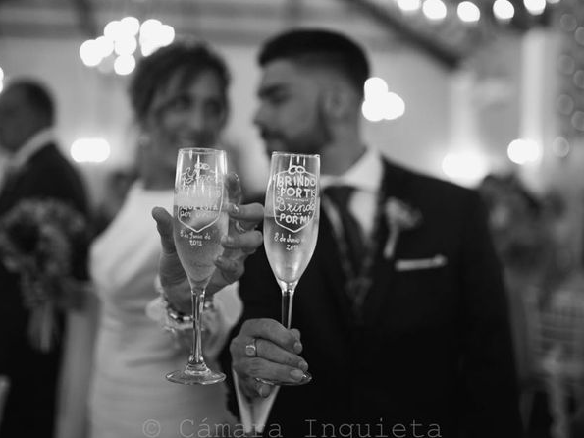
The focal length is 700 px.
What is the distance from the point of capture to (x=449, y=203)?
1.84 meters

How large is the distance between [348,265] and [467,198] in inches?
16.3

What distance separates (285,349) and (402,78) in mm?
13435

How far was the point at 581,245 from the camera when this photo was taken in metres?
8.89

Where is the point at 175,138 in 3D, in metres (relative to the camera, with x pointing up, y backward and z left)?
(0.20, -1.76, 0.29)

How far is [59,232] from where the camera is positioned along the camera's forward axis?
2.65 m

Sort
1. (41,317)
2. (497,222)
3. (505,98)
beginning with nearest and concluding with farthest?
1. (41,317)
2. (497,222)
3. (505,98)

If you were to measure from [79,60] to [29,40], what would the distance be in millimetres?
948

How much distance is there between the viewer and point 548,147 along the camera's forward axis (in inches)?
373

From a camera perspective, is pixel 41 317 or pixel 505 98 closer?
pixel 41 317

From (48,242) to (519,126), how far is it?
9434 mm

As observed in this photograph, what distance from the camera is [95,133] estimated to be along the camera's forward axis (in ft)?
44.5

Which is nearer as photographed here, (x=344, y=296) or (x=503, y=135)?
(x=344, y=296)

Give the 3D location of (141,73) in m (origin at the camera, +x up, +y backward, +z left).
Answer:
(0.39, -1.90, 0.41)

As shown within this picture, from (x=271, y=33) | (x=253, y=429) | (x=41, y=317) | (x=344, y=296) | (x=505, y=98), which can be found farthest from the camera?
(x=271, y=33)

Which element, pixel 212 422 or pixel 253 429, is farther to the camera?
pixel 212 422

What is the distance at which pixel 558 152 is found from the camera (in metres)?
9.11

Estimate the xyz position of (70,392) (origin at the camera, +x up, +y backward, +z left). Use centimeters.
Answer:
(-55, -223, 70)

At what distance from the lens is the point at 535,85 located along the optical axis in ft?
32.3

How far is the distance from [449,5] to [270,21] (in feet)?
22.5

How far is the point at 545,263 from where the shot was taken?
14.4ft

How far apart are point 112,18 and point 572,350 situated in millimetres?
10443

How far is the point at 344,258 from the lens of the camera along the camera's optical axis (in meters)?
1.64
